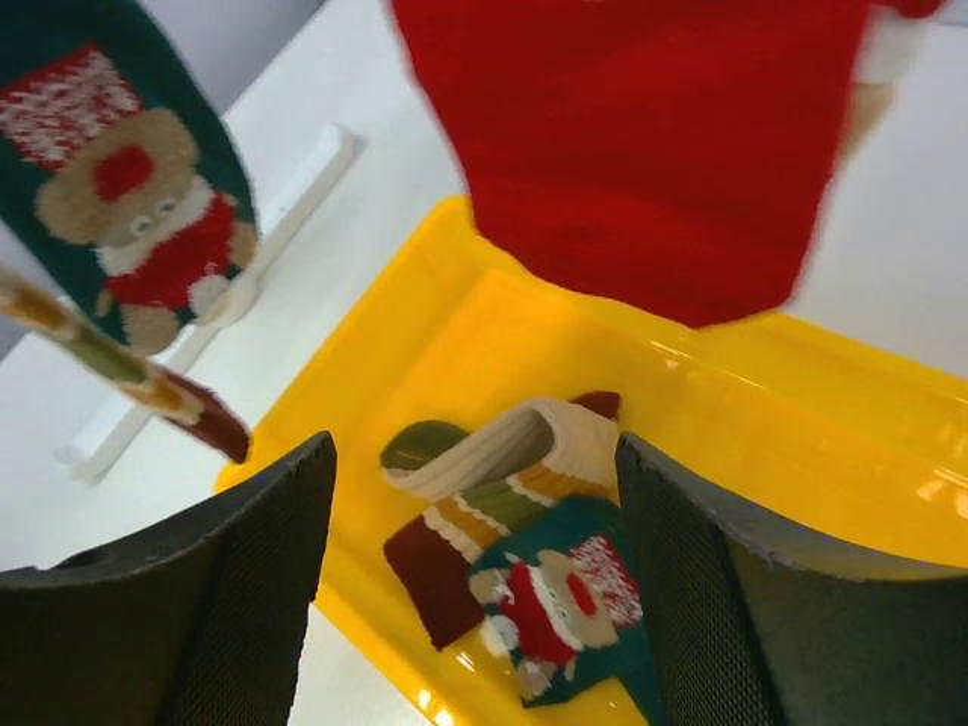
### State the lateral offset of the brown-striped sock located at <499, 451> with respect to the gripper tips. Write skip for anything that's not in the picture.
right: 12 mm

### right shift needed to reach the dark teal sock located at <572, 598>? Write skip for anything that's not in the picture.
yep

